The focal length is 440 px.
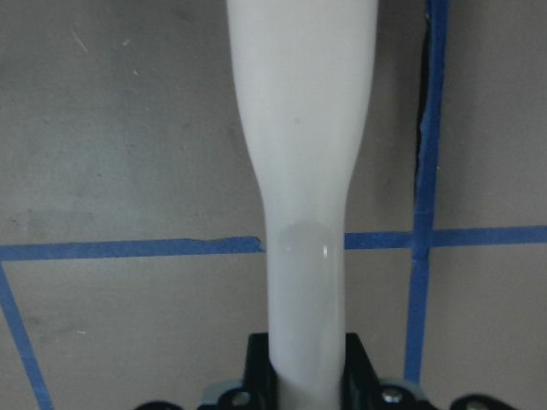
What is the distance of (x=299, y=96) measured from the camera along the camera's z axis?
12.7cm

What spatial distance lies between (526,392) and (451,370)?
0.164ft

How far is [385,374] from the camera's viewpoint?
268 mm

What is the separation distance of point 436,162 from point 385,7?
0.075 meters

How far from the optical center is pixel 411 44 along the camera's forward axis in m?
0.190

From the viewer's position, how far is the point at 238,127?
0.687 ft

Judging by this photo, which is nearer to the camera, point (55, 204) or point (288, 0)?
point (288, 0)

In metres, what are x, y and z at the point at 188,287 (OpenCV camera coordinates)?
(-0.048, 0.047, 0.248)

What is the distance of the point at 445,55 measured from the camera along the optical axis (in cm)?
19.1

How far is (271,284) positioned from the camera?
0.139 m

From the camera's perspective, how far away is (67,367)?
0.278 metres

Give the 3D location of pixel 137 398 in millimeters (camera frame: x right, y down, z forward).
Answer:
(-88, 126, 286)

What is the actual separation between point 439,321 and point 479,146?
10.3 centimetres

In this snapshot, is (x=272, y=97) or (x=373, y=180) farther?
(x=373, y=180)

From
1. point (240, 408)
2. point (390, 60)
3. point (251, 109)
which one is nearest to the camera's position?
point (240, 408)

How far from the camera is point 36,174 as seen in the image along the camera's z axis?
0.224 meters

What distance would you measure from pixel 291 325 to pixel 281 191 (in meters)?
0.041

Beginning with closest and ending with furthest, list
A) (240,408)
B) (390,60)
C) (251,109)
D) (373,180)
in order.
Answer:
(240,408) → (251,109) → (390,60) → (373,180)

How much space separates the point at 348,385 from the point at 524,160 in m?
0.142

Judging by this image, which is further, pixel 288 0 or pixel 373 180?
pixel 373 180

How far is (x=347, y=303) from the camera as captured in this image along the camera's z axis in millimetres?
248

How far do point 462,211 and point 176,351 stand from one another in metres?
0.182

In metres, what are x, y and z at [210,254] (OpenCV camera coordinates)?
(-0.034, 0.027, 0.239)
